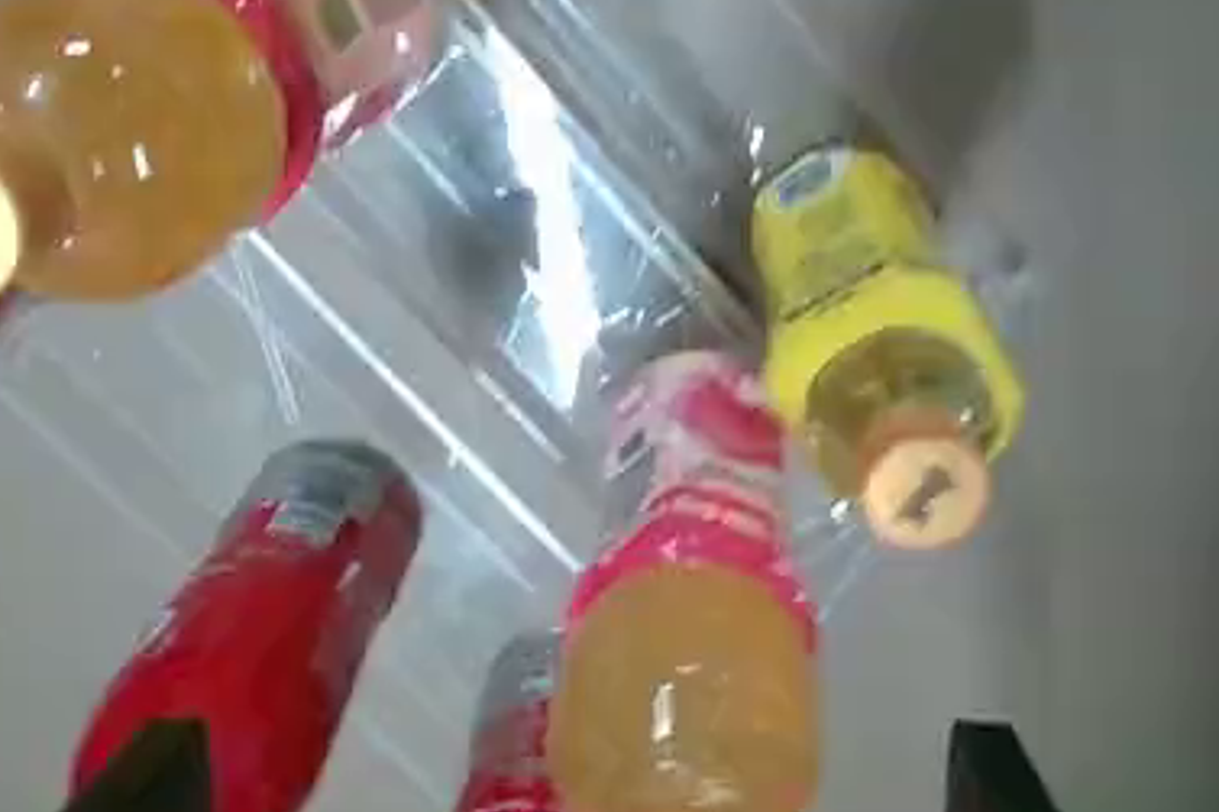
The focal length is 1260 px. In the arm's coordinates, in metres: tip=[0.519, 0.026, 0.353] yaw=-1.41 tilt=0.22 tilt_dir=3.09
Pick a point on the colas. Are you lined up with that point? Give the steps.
Colas: pixel (266, 645)
Where the gripper would land: (691, 160)
Offset right in the picture ≈ -0.089 m
Offset up in the picture ≈ -0.064 m
Picture right, in the arm's axes = (cos(yaw), sin(yaw)) = (cos(-1.41), sin(-1.41)) = (0.160, -0.987)
Picture up, in the arm's axes = (-sin(yaw), cos(yaw)) = (0.987, 0.160)
Move = offset right · picture right + offset up · picture up = -0.089 · (0.160, -0.987) + (-0.064) · (0.987, 0.160) = (-0.077, 0.078) m
Target = tip + move = (0.519, 0.026) + (-0.077, 0.078) = (0.442, 0.104) m
Length of the move = √((-0.077)² + 0.078²) = 0.110 m
Lined up (within 0.02 m)? 0.110 ≥ 0.02, so no
